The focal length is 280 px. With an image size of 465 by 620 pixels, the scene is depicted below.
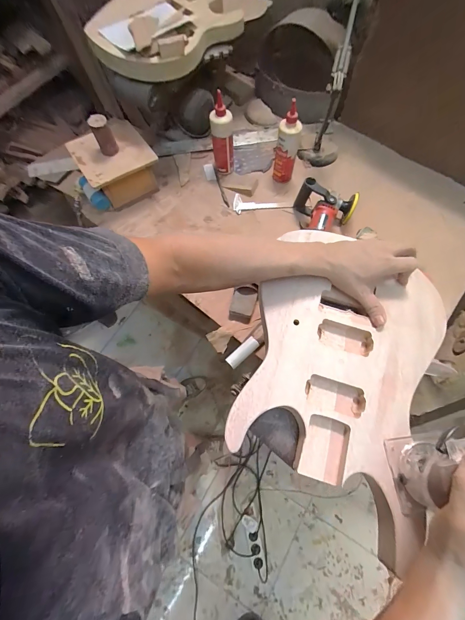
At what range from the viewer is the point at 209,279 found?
0.374 m

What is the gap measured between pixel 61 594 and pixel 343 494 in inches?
50.59

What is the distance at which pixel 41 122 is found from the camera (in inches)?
60.21

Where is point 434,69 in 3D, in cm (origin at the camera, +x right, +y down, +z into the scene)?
(58.8, -69.8, 77.4)

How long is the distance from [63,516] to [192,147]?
1047 mm

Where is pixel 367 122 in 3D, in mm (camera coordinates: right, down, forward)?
(504, -698, 1008)

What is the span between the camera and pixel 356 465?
0.359 metres

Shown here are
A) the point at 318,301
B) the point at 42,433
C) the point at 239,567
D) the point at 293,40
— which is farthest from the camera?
the point at 239,567

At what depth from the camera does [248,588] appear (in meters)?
1.120

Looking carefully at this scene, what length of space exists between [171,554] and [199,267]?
482 mm

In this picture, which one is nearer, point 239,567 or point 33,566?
point 33,566

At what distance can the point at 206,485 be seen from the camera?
125.9 cm

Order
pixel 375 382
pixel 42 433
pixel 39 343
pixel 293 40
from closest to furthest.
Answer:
pixel 42 433, pixel 39 343, pixel 375 382, pixel 293 40

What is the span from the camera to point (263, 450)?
1273 millimetres

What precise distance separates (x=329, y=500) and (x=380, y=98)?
1545mm

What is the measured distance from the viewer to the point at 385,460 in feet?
1.153

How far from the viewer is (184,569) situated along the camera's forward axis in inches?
44.93

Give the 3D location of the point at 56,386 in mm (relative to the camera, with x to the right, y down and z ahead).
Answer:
(-136, 59, 226)

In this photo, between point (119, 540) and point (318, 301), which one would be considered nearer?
point (119, 540)

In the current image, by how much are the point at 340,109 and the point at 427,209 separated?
0.493m

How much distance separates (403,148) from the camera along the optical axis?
100.4cm

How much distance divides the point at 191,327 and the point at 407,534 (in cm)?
115.8

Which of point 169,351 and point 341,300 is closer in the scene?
point 341,300
